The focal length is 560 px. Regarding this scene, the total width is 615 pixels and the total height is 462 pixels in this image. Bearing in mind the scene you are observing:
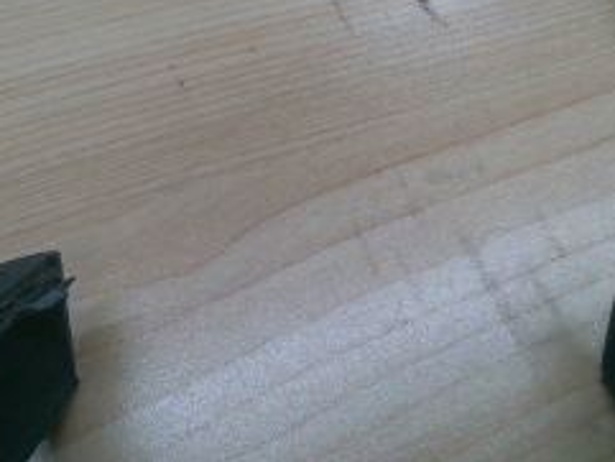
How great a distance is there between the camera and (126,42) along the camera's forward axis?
131 mm

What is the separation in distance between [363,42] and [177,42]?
0.04m

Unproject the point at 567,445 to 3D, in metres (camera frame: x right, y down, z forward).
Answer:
(0.043, 0.035, 0.093)

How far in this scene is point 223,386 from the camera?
9.5cm

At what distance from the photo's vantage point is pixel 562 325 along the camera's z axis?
0.335 feet

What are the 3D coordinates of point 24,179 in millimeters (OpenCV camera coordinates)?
(-59, -11, 113)

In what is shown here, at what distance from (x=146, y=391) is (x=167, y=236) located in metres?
0.03

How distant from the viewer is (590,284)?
10.6 centimetres

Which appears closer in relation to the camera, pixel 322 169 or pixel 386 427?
pixel 386 427

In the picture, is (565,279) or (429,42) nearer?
(565,279)

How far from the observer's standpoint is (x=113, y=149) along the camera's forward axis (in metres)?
0.12

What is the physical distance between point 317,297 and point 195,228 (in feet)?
0.09

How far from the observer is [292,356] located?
9.8 centimetres

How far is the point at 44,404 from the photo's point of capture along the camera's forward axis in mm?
76

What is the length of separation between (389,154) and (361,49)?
0.03 metres

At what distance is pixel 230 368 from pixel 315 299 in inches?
0.78

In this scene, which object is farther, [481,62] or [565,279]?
[481,62]

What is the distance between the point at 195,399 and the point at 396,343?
37 millimetres

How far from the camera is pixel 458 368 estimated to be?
0.10 metres

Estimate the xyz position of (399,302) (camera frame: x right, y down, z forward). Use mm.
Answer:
(17, 13, 103)

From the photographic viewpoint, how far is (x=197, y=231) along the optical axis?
108mm
